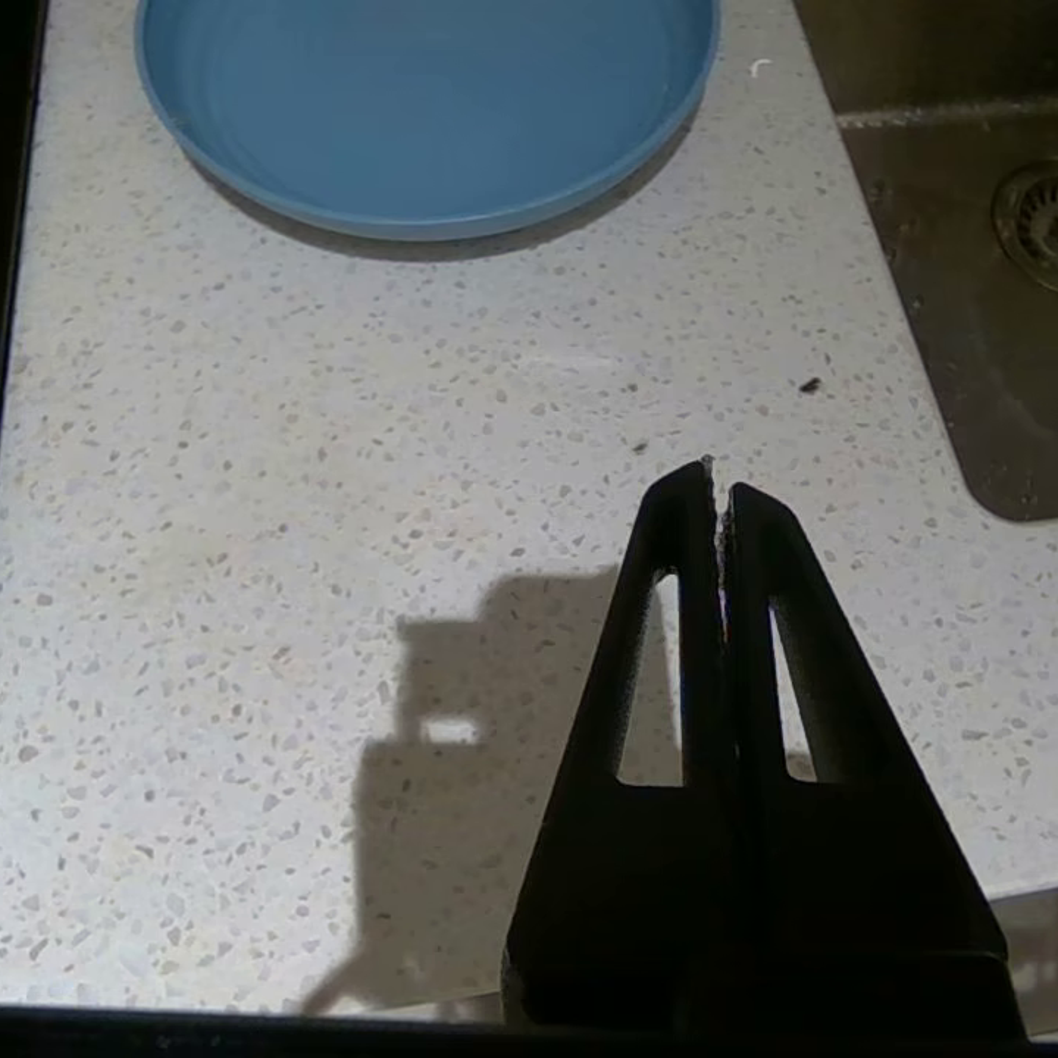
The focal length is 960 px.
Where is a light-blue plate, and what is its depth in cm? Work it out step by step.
Location: (423, 103)
Edges: (160, 121), (688, 121)
Span in the image = 688 − 160 = 528 px
True span ≈ 16.6 cm
Distance from the camera = focal length × true span / span in the image = 960 × 16.6 / 528 = 30.2 cm
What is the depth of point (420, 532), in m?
0.270
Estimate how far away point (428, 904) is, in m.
0.231
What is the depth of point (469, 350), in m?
0.295
